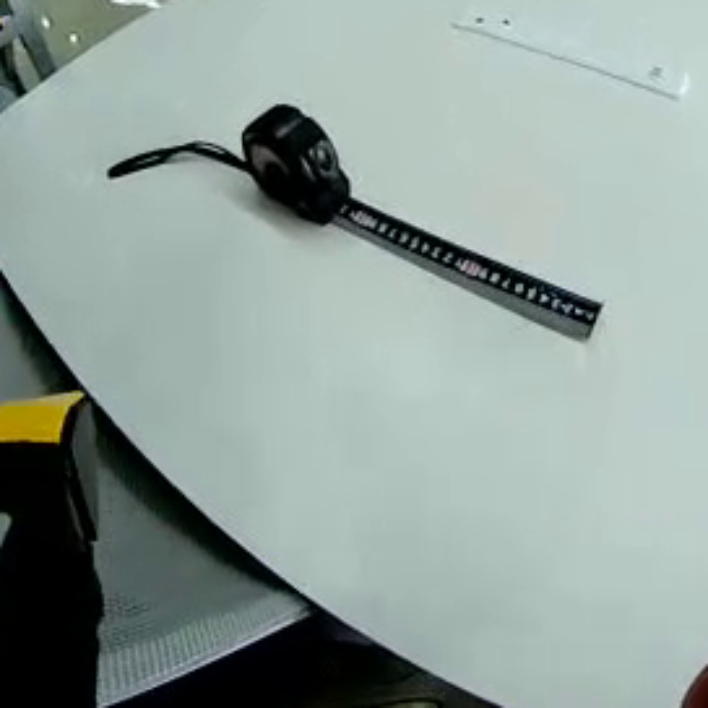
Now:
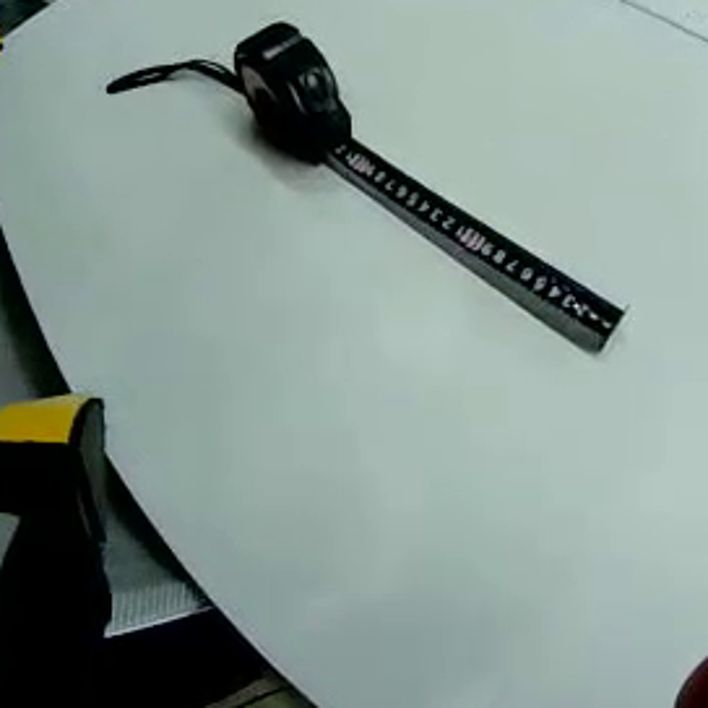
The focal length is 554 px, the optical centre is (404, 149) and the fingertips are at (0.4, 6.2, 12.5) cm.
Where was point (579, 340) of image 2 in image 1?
[569, 332]
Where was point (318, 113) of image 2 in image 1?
[325, 180]
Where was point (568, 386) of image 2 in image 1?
[561, 377]
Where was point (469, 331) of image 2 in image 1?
[471, 343]
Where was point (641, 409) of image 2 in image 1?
[629, 381]
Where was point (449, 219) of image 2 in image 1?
[448, 255]
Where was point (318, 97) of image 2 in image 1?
[325, 166]
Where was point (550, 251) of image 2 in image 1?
[532, 269]
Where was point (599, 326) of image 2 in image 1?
[585, 319]
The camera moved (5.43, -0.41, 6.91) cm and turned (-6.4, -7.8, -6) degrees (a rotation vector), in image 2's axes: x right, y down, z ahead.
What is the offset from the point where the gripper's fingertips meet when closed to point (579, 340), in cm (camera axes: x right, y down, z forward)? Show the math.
In image 1: (569, 332)
Lens distortion: large, but it mostly cancels out here
Without the rotation = (569, 332) rotated by (6.4, 7.8, 6) degrees = (630, 293)
Parallax in x = 630 - 579 = 51 px
Pixels from centre = 630 - 404 = 226 px
Depth = (focal length * move right - pixels from centre * move ahead) / parallax = (554 * 5.43 - 226 * 6.91) / 51 = (3008.22 - 1561.66) / 51 = 1446.56 / 51 = 28.4 cm
Right of the camera ~ 9.8 cm
Down from the camera ~ 10.6 cm
Offset = (right, down, depth) - fingertips = (9.8, 10.6, 28.4) - (0.4, 6.2, 12.5) = (9.4, 4.4, 15.9) cm
Would the fingertips close on that exact spot? no
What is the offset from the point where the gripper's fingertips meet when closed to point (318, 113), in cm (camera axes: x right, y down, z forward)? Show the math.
In image 1: (325, 180)
Lens distortion: small
Without the rotation = (325, 180) rotated by (6.4, 7.8, 6) degrees = (401, 114)
Parallax in x = 401 - 318 = 83 px
Pixels from centre = 401 - 404 = -3 px
Depth = (focal length * move right - pixels from centre * move ahead) / parallax = (554 * 5.43 - (-3) * 6.91) / 83 = (3008.22 - (-20.73)) / 83 = 3028.95 / 83 = 36.5 cm
Right of the camera = (x - centre x) * depth / focal length = (318 - 404) * 36.5 / 554 = -5.7 cm
Down from the camera = (y - centre y) * depth / focal length = (113 - 149) * 36.5 / 554 = -2.4 cm
Offset = (right, down, depth) - fingertips = (-5.7, -2.4, 36.5) - (0.4, 6.2, 12.5) = (-6.1, -8.6, 24.0) cm
Would the fingertips close on that exact spot? no
